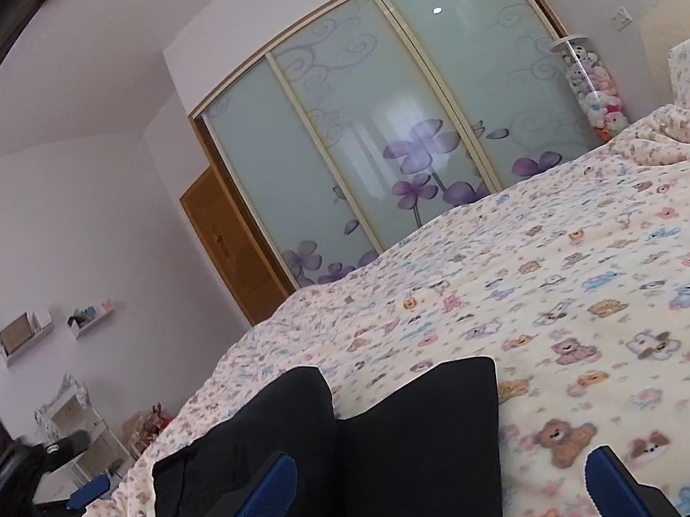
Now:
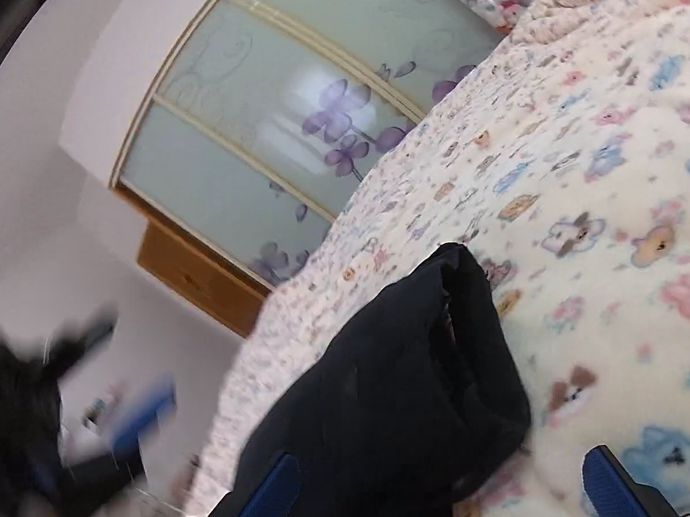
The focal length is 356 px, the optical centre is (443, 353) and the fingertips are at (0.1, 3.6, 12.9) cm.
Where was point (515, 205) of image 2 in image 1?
[605, 306]
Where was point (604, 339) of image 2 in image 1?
[675, 419]
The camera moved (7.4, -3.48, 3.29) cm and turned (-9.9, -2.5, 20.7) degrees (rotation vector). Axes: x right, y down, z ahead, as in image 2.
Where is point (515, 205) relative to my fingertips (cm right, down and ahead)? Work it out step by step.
Match in image 1: (605, 306)
Lens distortion: too large to triangulate
Estimated depth ≈ 25.6 cm
Right of the camera ≈ 5.6 cm
Down from the camera ≈ -11.5 cm
From the fingertips = (right, down, depth) - fingertips = (5.6, -11.5, 25.6) - (0.1, 3.6, 12.9) = (5.5, -15.1, 12.7) cm
Between the fingers? no
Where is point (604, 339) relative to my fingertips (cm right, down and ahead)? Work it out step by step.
Match in image 1: (675, 419)
Lens distortion: too large to triangulate
Estimated depth ≈ 12.9 cm
Right of the camera ≈ 6.3 cm
Down from the camera ≈ -0.6 cm
From the fingertips = (right, down, depth) - fingertips = (6.3, -0.6, 12.9) - (0.1, 3.6, 12.9) = (6.2, -4.2, 0.0) cm
Between the fingers? no
